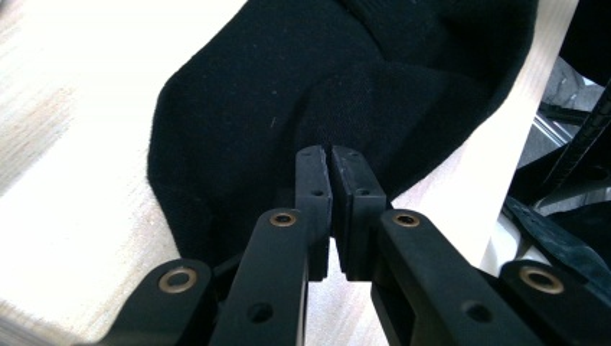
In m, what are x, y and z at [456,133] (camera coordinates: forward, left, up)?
(0.147, -0.071, 0.019)

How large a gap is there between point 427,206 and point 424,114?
0.141ft

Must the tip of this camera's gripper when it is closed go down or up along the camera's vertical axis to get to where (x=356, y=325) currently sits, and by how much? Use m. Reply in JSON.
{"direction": "down", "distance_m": 0.059}

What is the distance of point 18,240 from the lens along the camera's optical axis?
0.324 feet

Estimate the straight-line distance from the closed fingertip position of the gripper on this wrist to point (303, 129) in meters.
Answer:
0.026

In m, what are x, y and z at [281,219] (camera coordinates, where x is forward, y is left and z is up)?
(0.073, 0.006, -0.011)

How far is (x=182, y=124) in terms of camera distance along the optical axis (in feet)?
0.384

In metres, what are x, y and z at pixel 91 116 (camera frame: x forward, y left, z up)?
(0.113, 0.078, 0.021)

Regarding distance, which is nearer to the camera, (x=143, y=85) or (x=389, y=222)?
(x=389, y=222)

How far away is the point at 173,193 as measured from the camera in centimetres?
10.6

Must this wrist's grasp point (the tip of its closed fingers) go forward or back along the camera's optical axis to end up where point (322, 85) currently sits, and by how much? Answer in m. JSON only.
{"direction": "forward", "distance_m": 0.023}

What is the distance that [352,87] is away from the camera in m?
0.136

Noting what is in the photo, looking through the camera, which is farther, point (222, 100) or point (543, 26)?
point (543, 26)

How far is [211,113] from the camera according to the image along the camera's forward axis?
116mm

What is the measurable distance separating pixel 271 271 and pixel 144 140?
86 mm

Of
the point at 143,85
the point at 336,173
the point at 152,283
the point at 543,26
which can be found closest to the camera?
the point at 152,283

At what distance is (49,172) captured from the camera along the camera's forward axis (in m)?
0.105

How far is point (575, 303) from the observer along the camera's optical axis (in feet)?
0.171

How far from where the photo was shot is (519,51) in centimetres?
16.3

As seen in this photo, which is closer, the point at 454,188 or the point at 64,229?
the point at 64,229

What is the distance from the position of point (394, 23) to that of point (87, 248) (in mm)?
167

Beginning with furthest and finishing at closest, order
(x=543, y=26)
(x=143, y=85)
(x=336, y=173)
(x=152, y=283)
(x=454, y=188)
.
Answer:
(x=543, y=26) → (x=454, y=188) → (x=143, y=85) → (x=336, y=173) → (x=152, y=283)

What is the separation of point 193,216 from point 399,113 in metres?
0.096

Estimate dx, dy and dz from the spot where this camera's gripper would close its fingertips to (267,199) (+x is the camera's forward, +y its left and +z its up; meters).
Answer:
(0.003, 0.024, -0.008)

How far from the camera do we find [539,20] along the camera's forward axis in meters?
0.208

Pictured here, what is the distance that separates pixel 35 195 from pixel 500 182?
0.668ft

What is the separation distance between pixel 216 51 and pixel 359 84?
62 millimetres
